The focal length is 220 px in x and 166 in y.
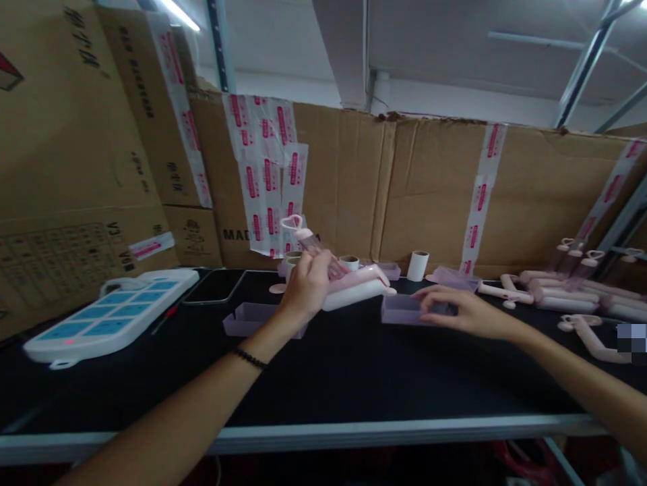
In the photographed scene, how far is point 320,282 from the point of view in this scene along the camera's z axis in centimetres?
26.8

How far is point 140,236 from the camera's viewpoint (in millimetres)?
578

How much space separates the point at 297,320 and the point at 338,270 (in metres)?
0.106

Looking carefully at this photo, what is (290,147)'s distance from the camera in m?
0.488

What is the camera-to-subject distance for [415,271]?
0.542 meters

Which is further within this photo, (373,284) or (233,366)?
(373,284)

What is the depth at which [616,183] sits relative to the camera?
38.7cm

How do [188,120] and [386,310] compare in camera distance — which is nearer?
[386,310]

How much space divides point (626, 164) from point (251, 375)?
89.5 cm

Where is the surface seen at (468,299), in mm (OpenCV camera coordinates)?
(203, 106, 268)

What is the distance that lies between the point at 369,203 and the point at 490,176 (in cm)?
30.2

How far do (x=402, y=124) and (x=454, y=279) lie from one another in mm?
486

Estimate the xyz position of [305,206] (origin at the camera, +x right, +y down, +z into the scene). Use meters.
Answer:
(-0.035, -0.112, 0.542)

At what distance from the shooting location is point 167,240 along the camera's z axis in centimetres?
62.4

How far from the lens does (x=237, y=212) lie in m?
0.582

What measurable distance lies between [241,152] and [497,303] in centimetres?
72.8

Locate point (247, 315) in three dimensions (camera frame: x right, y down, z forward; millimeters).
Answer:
(-118, 160, 404)

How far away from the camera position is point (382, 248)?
0.563m

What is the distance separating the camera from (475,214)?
0.483m

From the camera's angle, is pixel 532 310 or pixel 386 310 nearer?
pixel 386 310

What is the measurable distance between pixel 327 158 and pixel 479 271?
558mm
